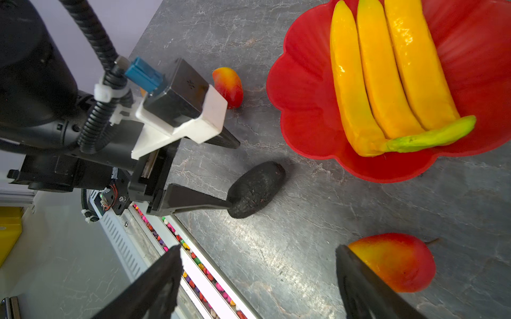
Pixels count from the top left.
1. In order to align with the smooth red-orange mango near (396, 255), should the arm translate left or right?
right
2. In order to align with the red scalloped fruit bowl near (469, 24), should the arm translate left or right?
right
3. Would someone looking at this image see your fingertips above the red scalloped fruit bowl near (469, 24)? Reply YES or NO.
NO
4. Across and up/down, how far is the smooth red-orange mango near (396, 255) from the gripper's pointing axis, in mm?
right 127; down 62
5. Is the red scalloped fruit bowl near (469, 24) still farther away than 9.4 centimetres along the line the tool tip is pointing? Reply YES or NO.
YES
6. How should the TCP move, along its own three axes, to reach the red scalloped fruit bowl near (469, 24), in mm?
right 225; up 117; forward 161
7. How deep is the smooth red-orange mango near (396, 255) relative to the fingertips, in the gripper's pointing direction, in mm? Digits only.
42
